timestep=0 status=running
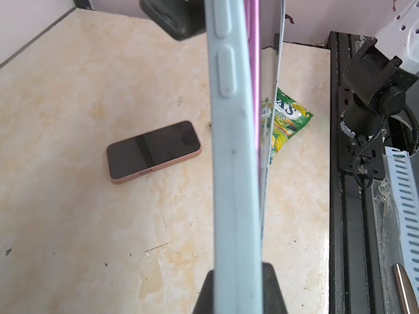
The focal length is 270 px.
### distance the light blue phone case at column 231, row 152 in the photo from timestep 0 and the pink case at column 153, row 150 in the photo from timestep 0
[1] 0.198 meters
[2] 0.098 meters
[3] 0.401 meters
3

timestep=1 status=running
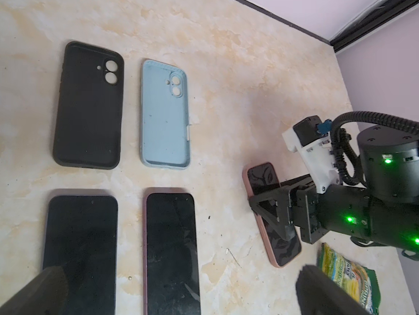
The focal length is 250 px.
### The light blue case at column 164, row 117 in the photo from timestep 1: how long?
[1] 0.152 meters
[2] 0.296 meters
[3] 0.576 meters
1

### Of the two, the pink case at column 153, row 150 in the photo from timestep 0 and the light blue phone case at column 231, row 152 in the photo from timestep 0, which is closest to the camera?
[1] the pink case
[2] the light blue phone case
2

